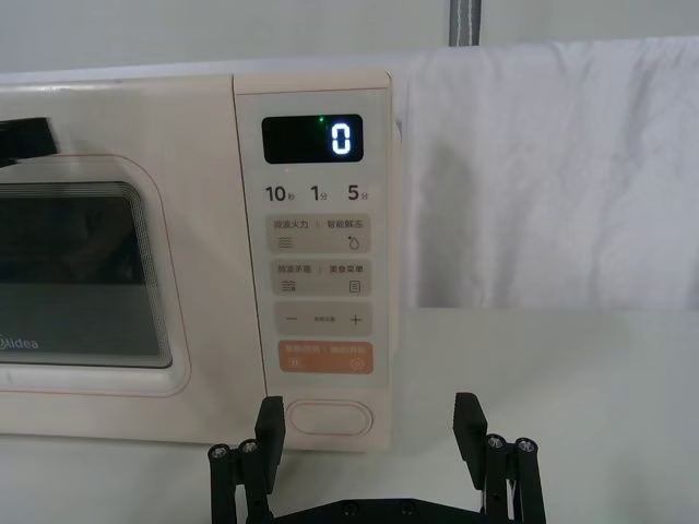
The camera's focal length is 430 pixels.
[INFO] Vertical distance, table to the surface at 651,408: 0.0 cm
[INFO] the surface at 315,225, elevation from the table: 17.3 cm
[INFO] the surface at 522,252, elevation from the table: 4.2 cm
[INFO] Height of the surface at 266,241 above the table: 16.4 cm
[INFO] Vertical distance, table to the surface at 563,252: 4.4 cm
